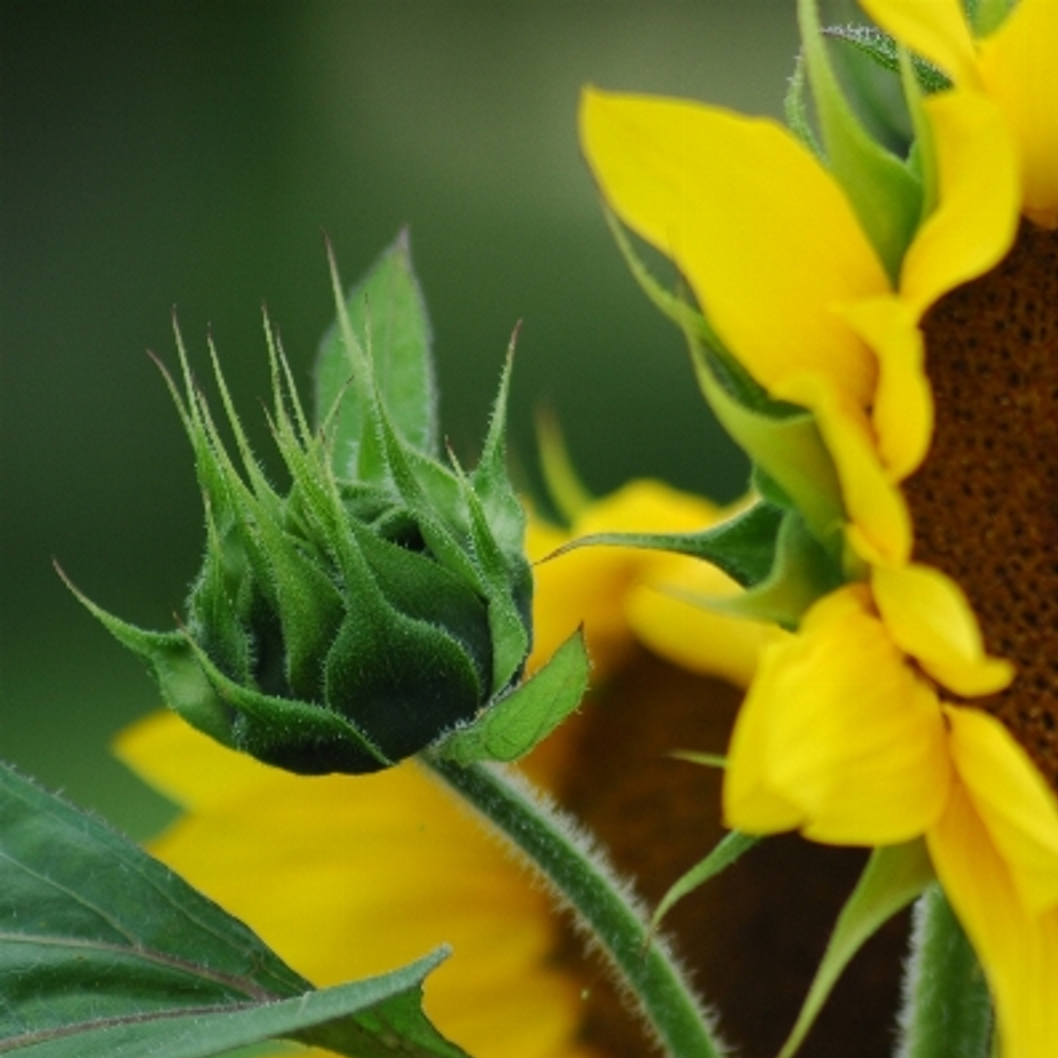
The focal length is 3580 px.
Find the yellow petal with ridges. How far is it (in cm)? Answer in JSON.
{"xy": [742, 230], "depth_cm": 48.8}
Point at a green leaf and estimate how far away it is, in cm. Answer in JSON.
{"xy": [393, 363], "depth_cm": 57.4}
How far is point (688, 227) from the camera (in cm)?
48.5
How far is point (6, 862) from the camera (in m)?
0.547
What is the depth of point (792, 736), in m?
0.465
